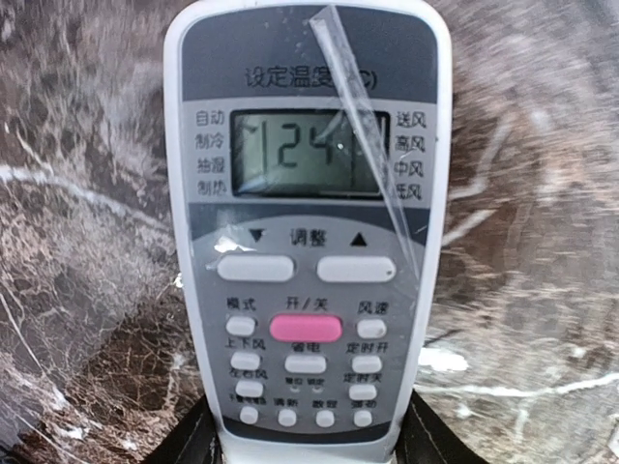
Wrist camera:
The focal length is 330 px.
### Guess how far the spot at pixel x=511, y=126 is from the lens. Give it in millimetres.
Roughly 95mm.

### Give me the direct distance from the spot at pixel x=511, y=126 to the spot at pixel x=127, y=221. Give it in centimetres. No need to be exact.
13cm or so.

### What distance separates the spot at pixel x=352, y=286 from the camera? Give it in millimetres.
Its depth is about 62mm.

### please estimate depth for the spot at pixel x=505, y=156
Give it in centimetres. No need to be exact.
About 10cm from the camera.

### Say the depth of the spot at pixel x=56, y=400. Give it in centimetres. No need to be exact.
It's about 12cm away.

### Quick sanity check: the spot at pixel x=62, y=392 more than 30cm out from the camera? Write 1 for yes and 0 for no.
0

